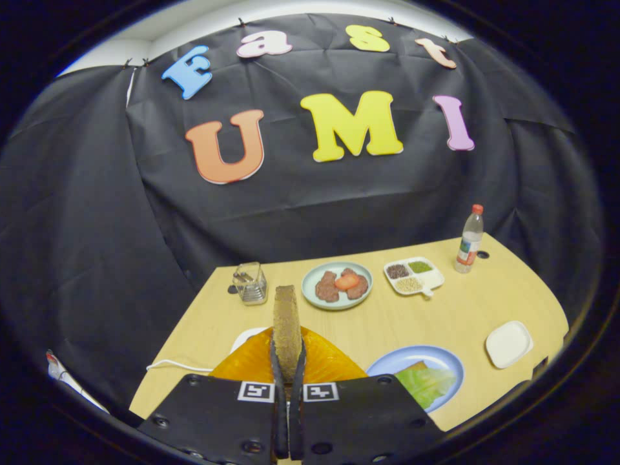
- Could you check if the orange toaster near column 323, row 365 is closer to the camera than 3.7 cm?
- nope
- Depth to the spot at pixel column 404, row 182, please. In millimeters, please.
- It's roughly 743 mm from the lens.
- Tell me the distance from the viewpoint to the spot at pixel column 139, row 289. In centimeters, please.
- Maybe 59.2 cm.
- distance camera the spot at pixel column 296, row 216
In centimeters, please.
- Depth: 80.1 cm.
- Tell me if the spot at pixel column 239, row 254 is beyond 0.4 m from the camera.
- yep
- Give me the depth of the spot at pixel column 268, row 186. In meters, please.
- The camera is 0.756 m from the spot at pixel column 268, row 186.
